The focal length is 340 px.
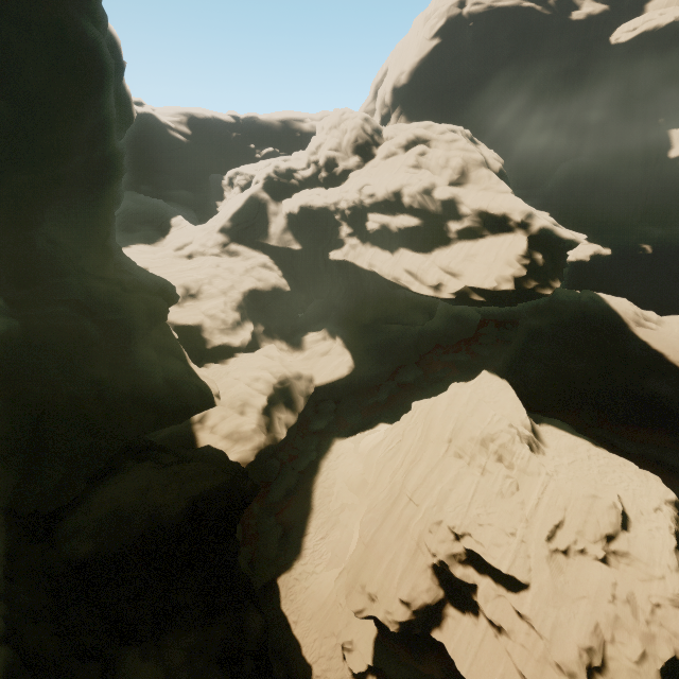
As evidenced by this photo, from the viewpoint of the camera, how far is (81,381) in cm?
1395

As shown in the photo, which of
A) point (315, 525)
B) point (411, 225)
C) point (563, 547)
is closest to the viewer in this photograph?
point (563, 547)

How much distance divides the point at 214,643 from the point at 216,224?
39.2 meters

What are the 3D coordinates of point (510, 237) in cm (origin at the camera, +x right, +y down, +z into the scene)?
(1429, -854, 2831)

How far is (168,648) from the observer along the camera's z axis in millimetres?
11047

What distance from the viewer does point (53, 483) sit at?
1235cm

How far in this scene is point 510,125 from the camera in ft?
211

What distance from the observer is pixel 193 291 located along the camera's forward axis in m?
32.0

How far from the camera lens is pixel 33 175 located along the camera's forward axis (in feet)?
47.5

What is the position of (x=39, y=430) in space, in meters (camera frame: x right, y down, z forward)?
(-11.02, 3.34, 12.48)

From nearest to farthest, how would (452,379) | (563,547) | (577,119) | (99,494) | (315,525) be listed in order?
(99,494) → (563,547) → (315,525) → (452,379) → (577,119)

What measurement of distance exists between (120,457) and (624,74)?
83675 millimetres

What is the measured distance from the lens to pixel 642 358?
2931 cm

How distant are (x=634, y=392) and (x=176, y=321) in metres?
38.9

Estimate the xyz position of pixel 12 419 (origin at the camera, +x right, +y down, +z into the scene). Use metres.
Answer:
(-11.52, 2.82, 11.95)

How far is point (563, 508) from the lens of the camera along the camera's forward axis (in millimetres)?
16656

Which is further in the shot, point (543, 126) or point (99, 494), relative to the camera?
point (543, 126)

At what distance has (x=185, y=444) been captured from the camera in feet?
72.7

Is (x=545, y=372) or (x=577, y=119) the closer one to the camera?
(x=545, y=372)

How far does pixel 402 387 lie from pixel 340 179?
84.8 ft

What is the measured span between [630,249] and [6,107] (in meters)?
66.4

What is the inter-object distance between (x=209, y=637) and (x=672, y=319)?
45.3 m

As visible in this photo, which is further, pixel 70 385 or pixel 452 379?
pixel 452 379
